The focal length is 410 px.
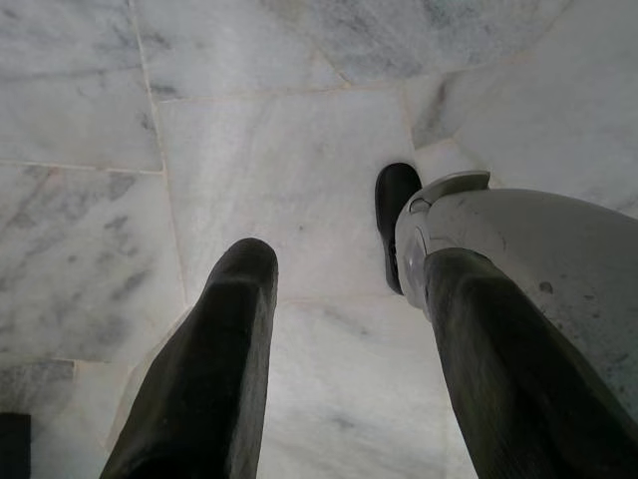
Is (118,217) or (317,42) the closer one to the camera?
(317,42)

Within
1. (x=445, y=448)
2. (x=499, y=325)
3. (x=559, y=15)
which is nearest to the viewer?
(x=499, y=325)

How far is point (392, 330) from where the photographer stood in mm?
640

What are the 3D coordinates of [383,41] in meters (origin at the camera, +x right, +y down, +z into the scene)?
(0.089, -0.285, 0.572)

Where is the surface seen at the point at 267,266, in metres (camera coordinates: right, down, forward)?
(-0.012, 0.006, 0.090)

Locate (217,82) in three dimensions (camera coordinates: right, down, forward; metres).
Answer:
(-0.152, -0.234, 0.595)

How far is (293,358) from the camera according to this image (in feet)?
2.149

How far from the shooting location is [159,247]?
64.3 centimetres

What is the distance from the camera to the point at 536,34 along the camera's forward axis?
1.846 ft

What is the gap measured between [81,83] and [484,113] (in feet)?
1.978

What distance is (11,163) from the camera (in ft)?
2.079

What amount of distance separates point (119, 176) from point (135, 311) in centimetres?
22.0

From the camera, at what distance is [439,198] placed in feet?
0.801

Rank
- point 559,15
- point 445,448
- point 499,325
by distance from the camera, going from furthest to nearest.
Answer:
1. point 445,448
2. point 559,15
3. point 499,325

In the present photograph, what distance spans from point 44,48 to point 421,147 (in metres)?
0.580

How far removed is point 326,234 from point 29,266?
19.27 inches

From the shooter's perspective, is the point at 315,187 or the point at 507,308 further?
the point at 315,187

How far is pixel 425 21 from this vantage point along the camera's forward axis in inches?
22.29

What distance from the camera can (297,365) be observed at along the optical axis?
2.154ft

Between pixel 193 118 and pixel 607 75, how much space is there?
23.65 inches

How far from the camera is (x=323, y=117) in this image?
593 millimetres

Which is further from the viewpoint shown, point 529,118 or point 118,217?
point 118,217

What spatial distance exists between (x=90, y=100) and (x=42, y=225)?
0.706 ft
